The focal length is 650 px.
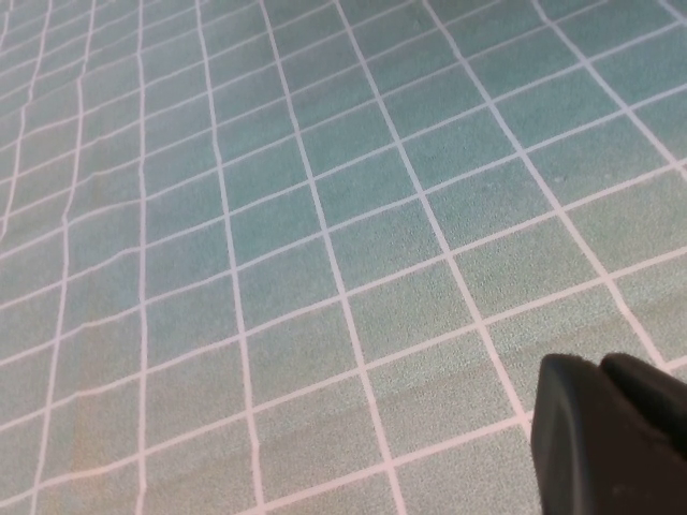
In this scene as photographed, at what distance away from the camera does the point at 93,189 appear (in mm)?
385

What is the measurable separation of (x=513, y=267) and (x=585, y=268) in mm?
26

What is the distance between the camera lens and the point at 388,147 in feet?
1.04

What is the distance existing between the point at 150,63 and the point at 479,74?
243 mm

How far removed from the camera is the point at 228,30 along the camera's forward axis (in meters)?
0.44

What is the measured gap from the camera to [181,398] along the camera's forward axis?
27.0 cm

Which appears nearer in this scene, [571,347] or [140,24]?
[571,347]

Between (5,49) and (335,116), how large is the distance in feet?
1.21

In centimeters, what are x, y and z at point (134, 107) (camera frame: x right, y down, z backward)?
(-13.7, -10.1, -42.6)

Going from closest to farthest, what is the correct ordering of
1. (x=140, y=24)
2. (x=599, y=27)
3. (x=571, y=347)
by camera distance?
(x=571, y=347) < (x=599, y=27) < (x=140, y=24)

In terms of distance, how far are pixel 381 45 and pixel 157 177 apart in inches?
5.79

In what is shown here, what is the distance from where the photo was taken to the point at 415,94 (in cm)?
33.4

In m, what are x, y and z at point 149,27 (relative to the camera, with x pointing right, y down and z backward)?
(-0.146, -0.176, -0.490)

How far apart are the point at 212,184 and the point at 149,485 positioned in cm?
16.2

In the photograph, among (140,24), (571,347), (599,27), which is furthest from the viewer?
(140,24)

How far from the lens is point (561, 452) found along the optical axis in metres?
0.10

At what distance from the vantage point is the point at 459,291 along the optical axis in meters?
0.25

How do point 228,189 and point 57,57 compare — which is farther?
point 57,57

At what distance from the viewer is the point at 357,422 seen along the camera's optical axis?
23.5 centimetres

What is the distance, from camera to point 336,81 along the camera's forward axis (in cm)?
36.6

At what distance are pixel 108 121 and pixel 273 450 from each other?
0.28m

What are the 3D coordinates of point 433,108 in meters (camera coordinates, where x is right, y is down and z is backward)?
(0.043, -0.076, -0.322)

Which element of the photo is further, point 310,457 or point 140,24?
point 140,24
